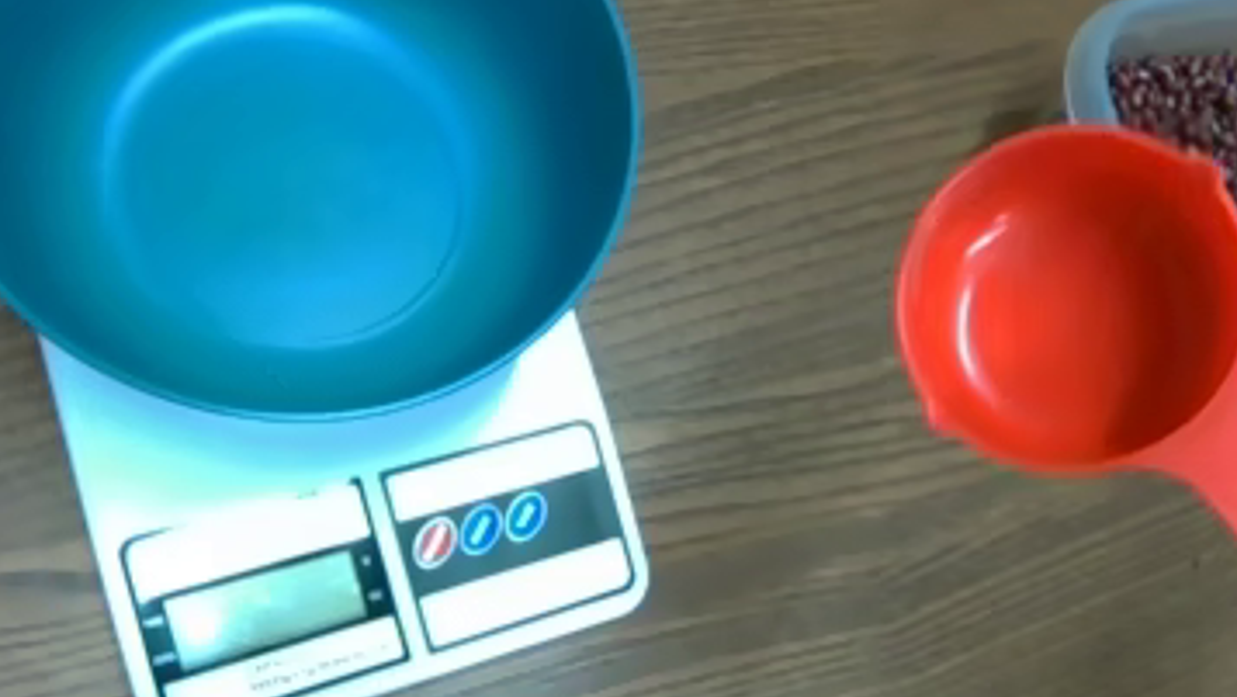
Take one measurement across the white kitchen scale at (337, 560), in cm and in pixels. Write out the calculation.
Physical size ~ 15.1 cm
Edge pixels: (97, 556), (605, 416)
Apparent size = sqrt((605 - 97)**2 + (556 - 416)**2) = 527 px
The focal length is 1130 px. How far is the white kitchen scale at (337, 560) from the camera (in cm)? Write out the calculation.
Distance from the camera = focal length * physical size / apparent size = 1130 * 15.1 / 527 = 32.4 cm
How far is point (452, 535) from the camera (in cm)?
33.8
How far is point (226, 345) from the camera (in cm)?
32.1
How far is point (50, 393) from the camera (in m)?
0.331
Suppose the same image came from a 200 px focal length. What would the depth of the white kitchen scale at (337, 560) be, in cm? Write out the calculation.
Distance from the camera = focal length * physical size / apparent size = 200 * 15.1 / 527 = 5.7 cm
